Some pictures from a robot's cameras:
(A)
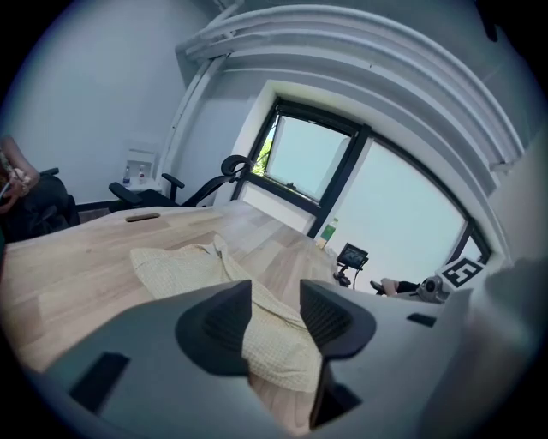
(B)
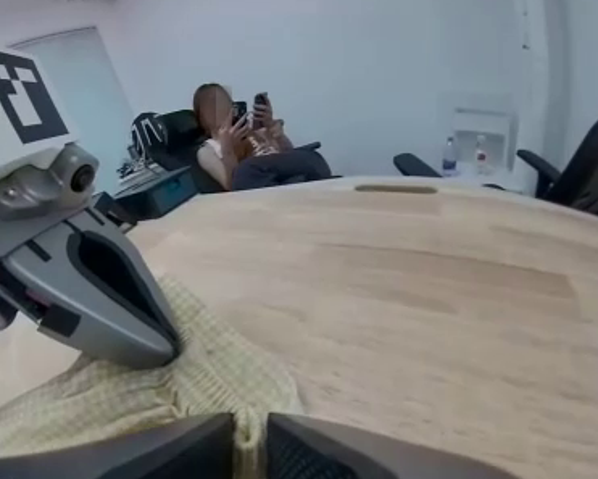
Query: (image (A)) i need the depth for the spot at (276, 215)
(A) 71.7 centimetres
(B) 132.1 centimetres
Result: B
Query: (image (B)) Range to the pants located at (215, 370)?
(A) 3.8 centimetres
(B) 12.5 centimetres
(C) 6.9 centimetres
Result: B
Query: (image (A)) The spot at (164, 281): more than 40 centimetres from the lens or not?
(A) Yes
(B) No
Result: B
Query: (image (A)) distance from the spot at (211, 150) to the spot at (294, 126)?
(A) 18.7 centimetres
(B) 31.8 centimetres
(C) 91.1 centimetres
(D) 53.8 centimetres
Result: C
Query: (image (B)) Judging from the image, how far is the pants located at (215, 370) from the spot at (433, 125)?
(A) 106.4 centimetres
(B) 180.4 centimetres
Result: B
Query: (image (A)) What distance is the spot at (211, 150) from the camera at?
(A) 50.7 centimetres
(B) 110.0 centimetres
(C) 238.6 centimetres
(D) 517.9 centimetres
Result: B
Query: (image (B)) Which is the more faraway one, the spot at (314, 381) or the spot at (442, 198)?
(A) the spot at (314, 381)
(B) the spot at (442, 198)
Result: B
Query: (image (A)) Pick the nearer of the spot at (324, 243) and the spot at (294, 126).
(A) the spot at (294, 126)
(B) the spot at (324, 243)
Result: B
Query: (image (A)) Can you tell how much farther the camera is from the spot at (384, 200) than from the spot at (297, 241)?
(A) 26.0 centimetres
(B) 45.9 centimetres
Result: A
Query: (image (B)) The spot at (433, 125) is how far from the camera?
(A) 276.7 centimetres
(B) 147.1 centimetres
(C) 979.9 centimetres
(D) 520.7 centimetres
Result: B
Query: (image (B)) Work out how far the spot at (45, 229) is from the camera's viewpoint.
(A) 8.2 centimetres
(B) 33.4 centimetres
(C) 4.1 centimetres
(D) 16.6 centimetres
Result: A
